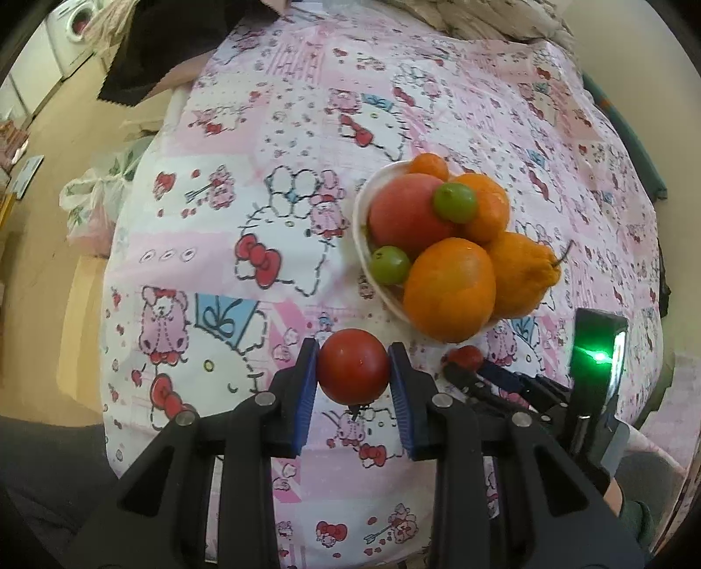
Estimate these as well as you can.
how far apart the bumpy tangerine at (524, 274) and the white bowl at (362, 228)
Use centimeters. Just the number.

14.6

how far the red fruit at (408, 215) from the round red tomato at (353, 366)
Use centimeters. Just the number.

14.1

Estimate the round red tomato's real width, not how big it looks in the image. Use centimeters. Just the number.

3.3

